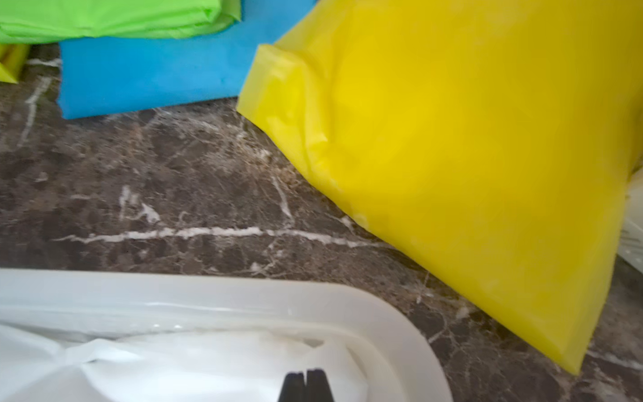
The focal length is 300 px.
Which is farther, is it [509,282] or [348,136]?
[348,136]

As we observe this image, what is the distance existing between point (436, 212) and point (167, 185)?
0.650ft

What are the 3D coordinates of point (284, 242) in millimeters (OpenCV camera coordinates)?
(-28, 28, 215)

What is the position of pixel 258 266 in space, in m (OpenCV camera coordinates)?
(-0.046, 0.044, 0.210)

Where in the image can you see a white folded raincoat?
(105,396)

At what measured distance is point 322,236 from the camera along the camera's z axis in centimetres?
21.5

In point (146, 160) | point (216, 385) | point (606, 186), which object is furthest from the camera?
point (146, 160)

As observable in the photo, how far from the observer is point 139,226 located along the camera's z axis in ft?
0.74

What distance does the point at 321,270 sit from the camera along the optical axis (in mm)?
207

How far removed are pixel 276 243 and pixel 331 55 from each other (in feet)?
0.43

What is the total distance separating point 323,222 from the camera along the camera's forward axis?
8.57 inches

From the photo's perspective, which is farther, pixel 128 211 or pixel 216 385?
pixel 128 211

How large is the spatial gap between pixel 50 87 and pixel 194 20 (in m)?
0.17

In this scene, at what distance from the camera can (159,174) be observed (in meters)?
0.24

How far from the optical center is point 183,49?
9.48 inches

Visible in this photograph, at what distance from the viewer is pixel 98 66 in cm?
24.3

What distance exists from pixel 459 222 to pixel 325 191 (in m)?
0.09

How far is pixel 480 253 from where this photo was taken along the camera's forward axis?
0.18 meters

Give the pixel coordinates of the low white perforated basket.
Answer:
[197, 293]
